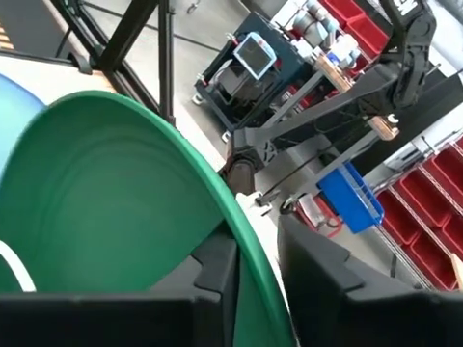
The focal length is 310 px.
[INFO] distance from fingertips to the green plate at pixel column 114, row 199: 8.6 centimeters
